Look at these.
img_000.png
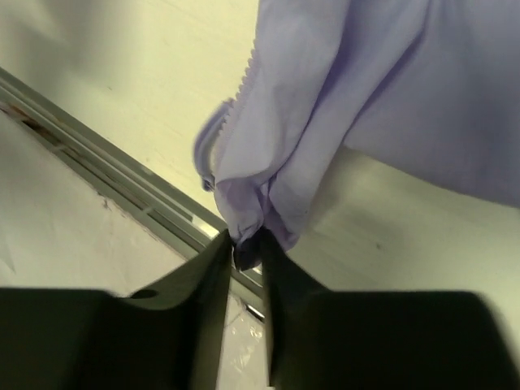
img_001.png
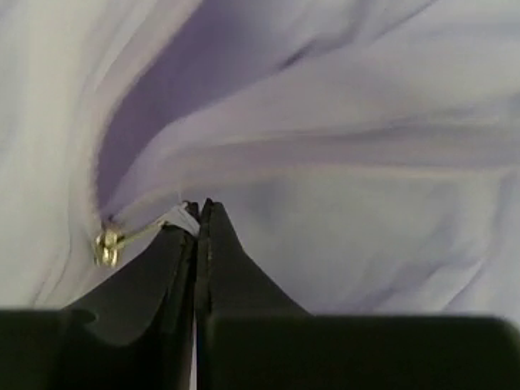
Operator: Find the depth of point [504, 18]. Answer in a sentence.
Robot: Measured from the camera, point [504, 18] is 206 mm away.
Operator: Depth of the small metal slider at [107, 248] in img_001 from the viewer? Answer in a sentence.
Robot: Relative to the camera, the small metal slider at [107, 248] in img_001 sits at a depth of 275 mm.
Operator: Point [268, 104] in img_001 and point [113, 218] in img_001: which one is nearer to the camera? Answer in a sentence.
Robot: The nearer to the camera, of point [268, 104] in img_001 and point [113, 218] in img_001, is point [268, 104] in img_001.
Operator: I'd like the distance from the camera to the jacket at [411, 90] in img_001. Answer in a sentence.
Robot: The picture puts the jacket at [411, 90] in img_001 at a depth of 216 mm.
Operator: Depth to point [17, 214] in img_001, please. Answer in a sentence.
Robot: The distance between the lens and point [17, 214] in img_001 is 264 mm.
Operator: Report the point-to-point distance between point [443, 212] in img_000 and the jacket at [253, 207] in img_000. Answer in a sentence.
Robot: The direct distance between point [443, 212] in img_000 and the jacket at [253, 207] in img_000 works out to 72 mm.
